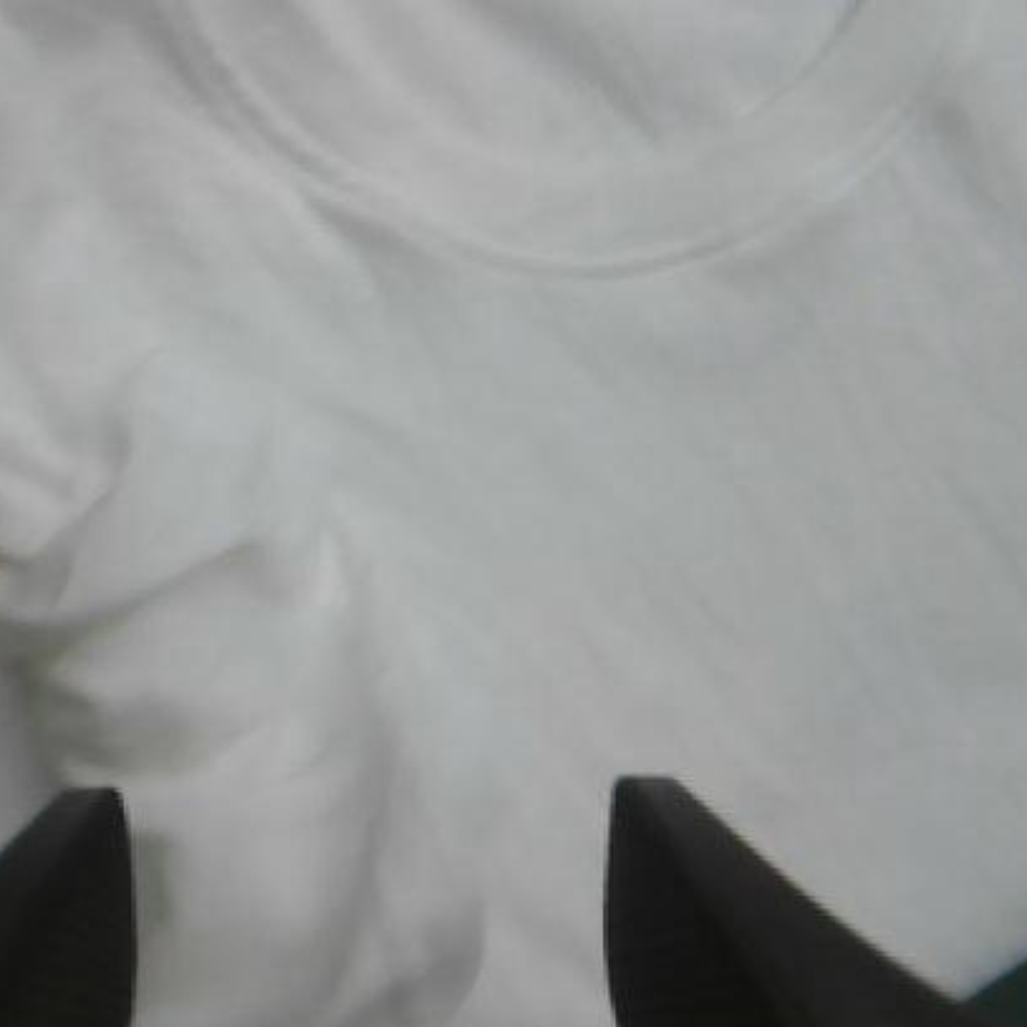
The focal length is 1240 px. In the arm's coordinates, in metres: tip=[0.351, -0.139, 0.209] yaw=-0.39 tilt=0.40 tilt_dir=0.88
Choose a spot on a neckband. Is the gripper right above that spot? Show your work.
Neckband: at (664, 213)
Going straight down, the gripper lands at: (287, 710)
Error right in the picture ≈ 0.081 m
Error up in the picture ≈ 0.102 m
Picture right, in the arm's axes = (cos(yaw), sin(yaw)) = (cos(-0.39), sin(-0.39)) = (0.925, -0.380)
Picture up, in the arm's axes = (-sin(yaw), cos(yaw)) = (0.380, 0.925)
Move = error right * picture right + error up * picture up = 0.081 * (0.925, -0.380) + 0.102 * (0.380, 0.925) = (0.114, 0.064) m
Target = tip + move = (0.351, -0.139) + (0.114, 0.064) = (0.465, -0.075) m
Length of the move = sqrt(0.114^2 + 0.064^2) = 0.131 m
Lined up (within 0.02 m)? 0.131 >= 0.02, so no
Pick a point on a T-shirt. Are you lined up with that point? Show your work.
T-shirt: at (447, 415)
Going straight down, the gripper lands at: (287, 710)
Error right in the picture ≈ 0.035 m
Error up in the picture ≈ 0.061 m
Picture right, in the arm's axes = (cos(yaw), sin(yaw)) = (cos(-0.39), sin(-0.39)) = (0.925, -0.380)
Picture up, in the arm's axes = (-sin(yaw), cos(yaw)) = (0.380, 0.925)
Move = error right * picture right + error up * picture up = 0.035 * (0.925, -0.380) + 0.061 * (0.380, 0.925) = (0.056, 0.043) m
Target = tip + move = (0.351, -0.139) + (0.056, 0.043) = (0.407, -0.096) m
Length of the move = sqrt(0.056^2 + 0.043^2) = 0.071 m
Lined up (within 0.02 m)? 0.071 >= 0.02, so no
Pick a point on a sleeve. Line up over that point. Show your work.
Sleeve: at (182, 594)
Going straight down, the gripper lands at: (287, 710)
Error right in the picture ≈ -0.021 m
Error up in the picture ≈ 0.025 m
Picture right, in the arm's axes = (cos(yaw), sin(yaw)) = (cos(-0.39), sin(-0.39)) = (0.925, -0.380)
Picture up, in the arm's axes = (-sin(yaw), cos(yaw)) = (0.380, 0.925)
Move = error right * picture right + error up * picture up = -0.021 * (0.925, -0.380) + 0.025 * (0.380, 0.925) = (-0.010, 0.031) m
Target = tip + move = (0.351, -0.139) + (-0.010, 0.031) = (0.341, -0.108) m
Length of the move = sqrt((-0.010)^2 + 0.031^2) = 0.033 m
Lined up to begin with (within 0.02 m)? 0.033 >= 0.02, so no
